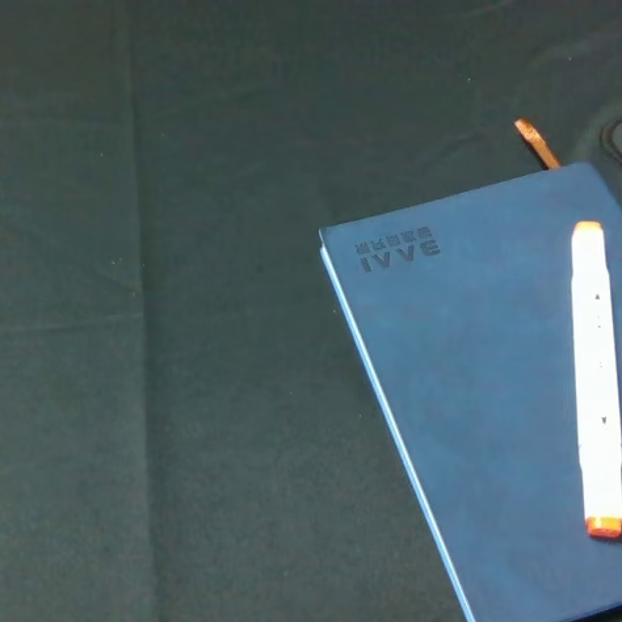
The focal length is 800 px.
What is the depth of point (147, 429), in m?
0.397
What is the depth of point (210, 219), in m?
0.476
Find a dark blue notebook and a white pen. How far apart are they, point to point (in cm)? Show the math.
Dark blue notebook: at (466, 366), depth ~ 38.8 cm
White pen: at (599, 379), depth ~ 37.7 cm
Offset in the image plane ~ 5.9 cm
Depth offset = 38.8 - 37.7 = 1.1 cm
Total distance = sqrt(offset in the image plane**2 + depth offset**2) = sqrt(5.9**2 + 1.1**2) = 6.0 cm
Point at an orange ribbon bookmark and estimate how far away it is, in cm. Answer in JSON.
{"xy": [536, 141], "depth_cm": 48.0}
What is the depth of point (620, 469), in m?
0.352
